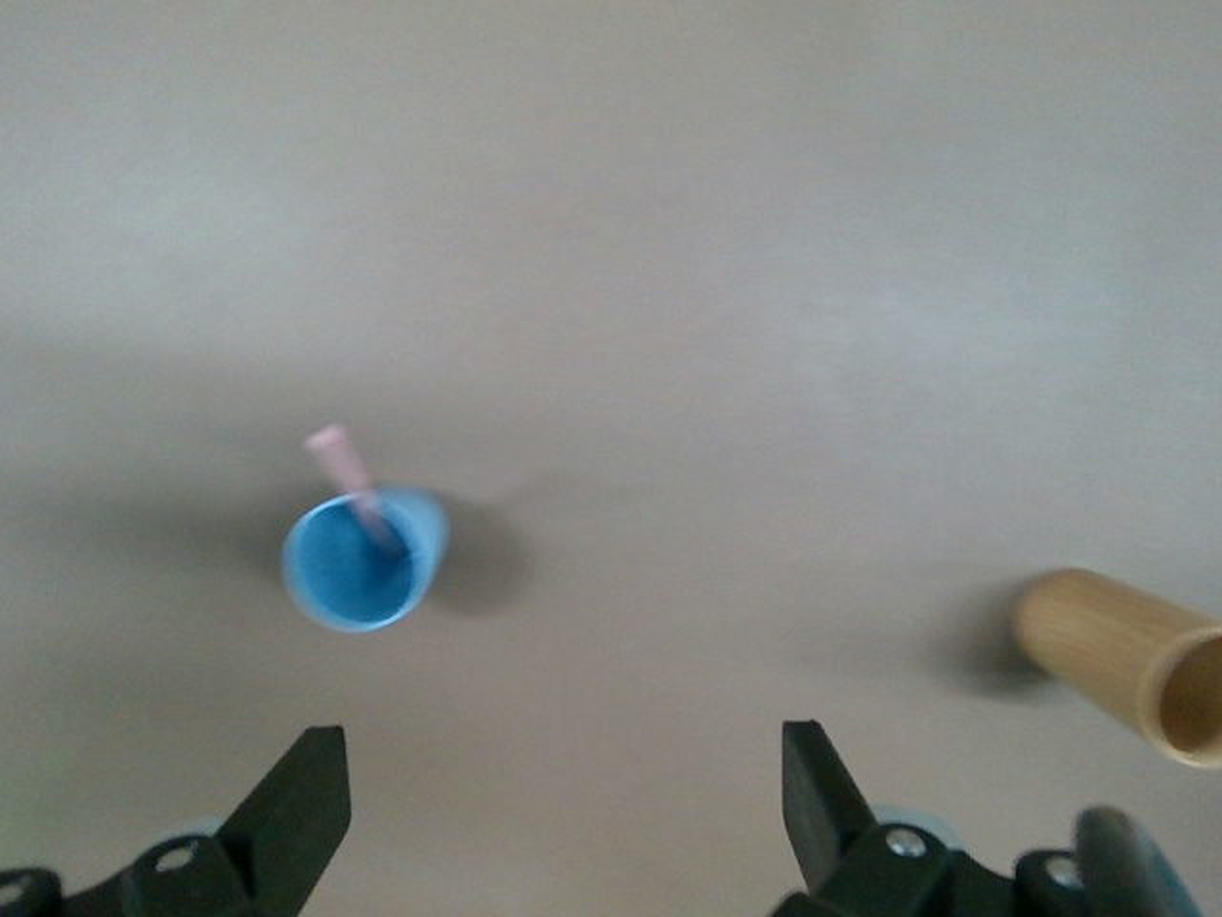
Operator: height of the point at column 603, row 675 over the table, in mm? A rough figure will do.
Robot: 0 millimeters
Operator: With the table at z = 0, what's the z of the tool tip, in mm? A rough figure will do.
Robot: 353 millimeters
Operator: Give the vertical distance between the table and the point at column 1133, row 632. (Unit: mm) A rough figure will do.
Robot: 93 millimeters
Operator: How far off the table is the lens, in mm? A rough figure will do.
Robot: 506 millimeters
